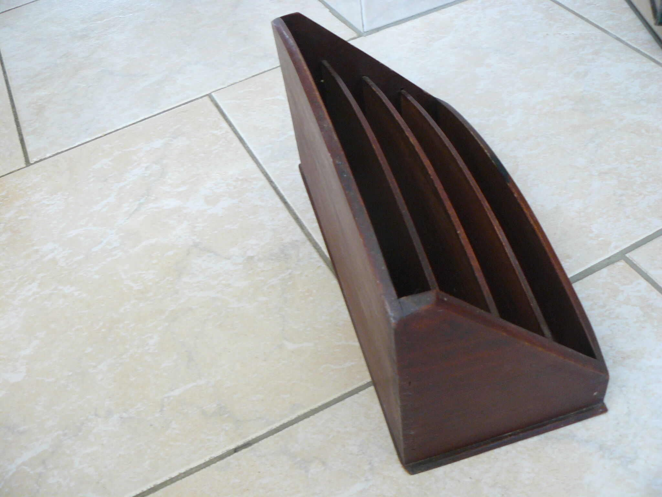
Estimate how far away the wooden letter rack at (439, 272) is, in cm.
49.7
